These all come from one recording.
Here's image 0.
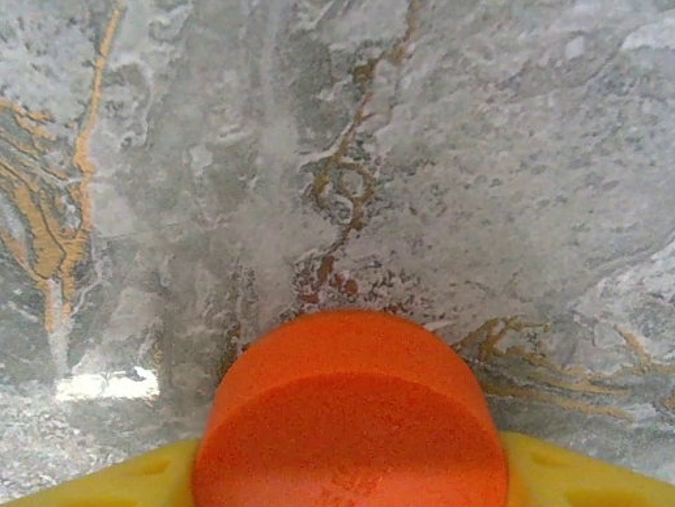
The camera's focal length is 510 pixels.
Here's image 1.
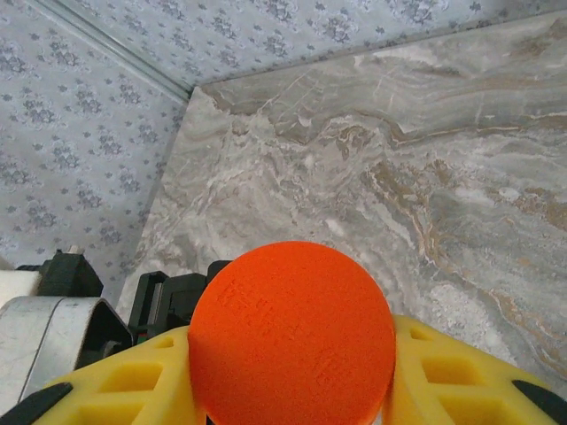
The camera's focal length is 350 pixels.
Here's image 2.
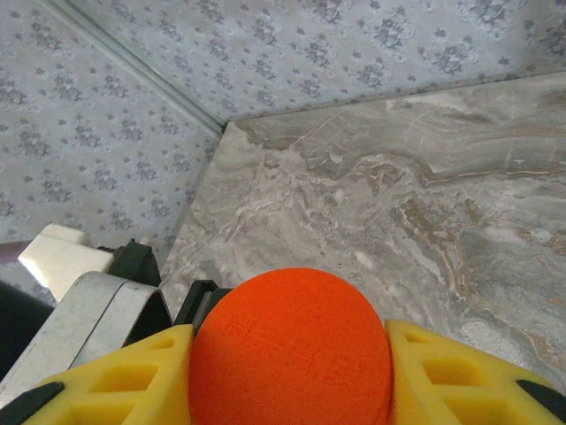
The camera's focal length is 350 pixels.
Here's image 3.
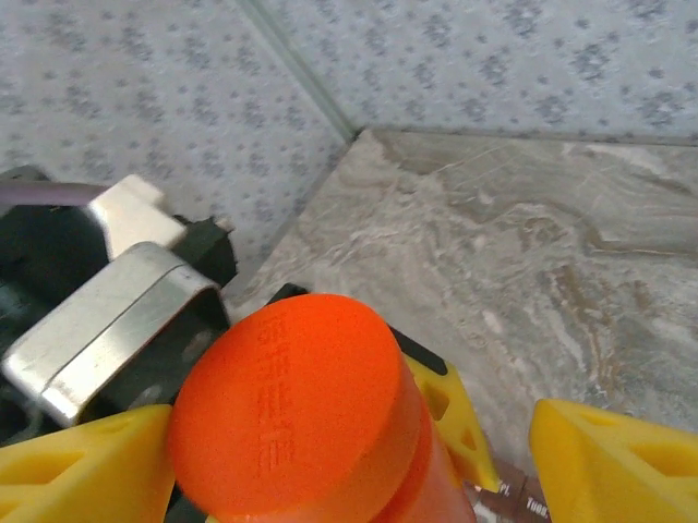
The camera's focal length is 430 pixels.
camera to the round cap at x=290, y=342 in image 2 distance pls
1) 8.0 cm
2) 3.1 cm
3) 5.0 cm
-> 1)
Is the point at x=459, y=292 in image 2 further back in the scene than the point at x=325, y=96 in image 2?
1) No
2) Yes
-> 1)
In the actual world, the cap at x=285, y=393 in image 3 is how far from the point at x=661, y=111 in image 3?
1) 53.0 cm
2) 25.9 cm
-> 1)
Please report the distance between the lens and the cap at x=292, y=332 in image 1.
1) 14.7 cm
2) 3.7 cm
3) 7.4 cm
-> 3)
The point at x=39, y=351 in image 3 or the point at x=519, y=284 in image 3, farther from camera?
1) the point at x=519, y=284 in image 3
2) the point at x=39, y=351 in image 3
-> 1)
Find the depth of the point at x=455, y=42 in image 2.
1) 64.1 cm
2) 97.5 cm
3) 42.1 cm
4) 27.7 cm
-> 3)
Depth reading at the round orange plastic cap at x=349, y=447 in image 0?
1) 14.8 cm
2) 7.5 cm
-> 2)
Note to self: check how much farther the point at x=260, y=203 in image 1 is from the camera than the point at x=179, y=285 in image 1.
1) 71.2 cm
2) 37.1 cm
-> 2)
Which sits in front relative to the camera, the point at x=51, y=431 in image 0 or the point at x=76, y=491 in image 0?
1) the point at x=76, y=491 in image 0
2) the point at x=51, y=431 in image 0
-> 1)
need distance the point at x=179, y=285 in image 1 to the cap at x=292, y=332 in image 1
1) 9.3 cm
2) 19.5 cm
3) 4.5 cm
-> 1)
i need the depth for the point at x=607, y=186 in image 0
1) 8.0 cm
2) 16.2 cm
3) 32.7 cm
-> 1)
